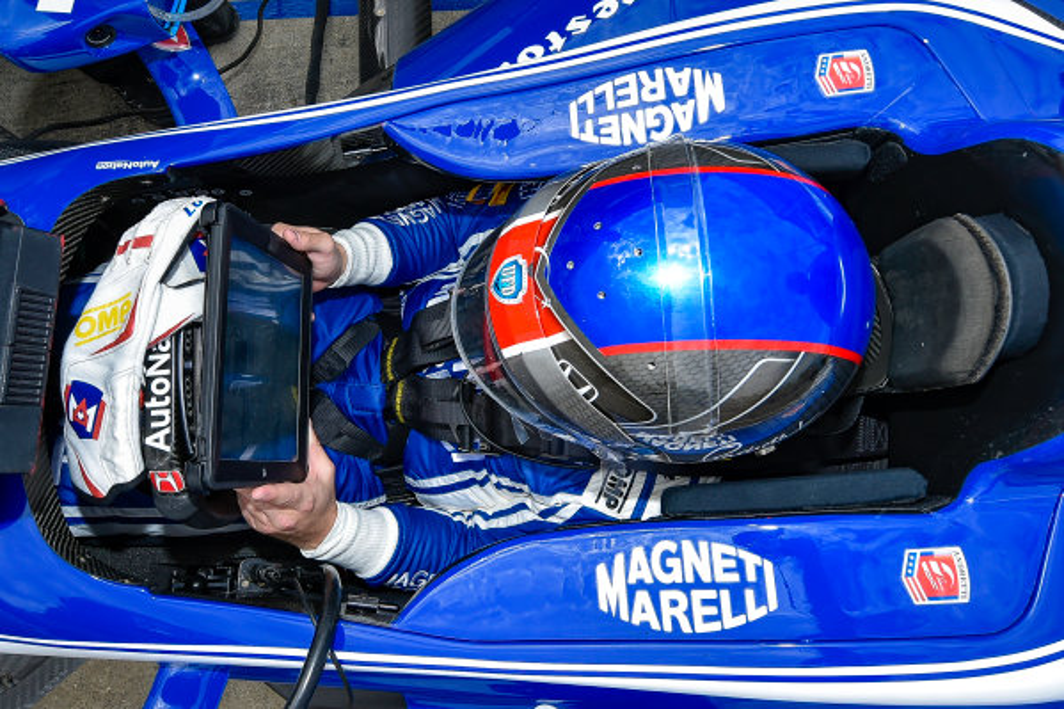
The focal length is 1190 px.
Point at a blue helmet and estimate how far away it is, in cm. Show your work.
Location: (670, 304)
Opposite edges: (453, 326), (873, 283)
Size in pixels = sqrt((873 - 453)^2 + (326 - 283)^2) = 422 px
Real size ≈ 31.6 cm
Distance = focal length * real size / size in pixels = 1190 * 31.6 / 422 = 89.1 cm
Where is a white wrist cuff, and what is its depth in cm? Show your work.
Location: (359, 541)
Opposite edges: (304, 555), (398, 528)
Size in pixels = sqrt((398 - 304)^2 + (555 - 528)^2) = 98 px
Real size ≈ 8.9 cm
Distance = focal length * real size / size in pixels = 1190 * 8.9 / 98 = 108.1 cm
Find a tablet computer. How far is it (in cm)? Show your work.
Location: (253, 356)
Opposite edges: (246, 214), (256, 484)
Size in pixels = sqrt((256 - 246)^2 + (484 - 214)^2) = 270 px
Real size ≈ 22.6 cm
Distance = focal length * real size / size in pixels = 1190 * 22.6 / 270 = 99.6 cm
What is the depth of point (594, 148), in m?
1.121
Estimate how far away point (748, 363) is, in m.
0.879
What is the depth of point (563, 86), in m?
1.141
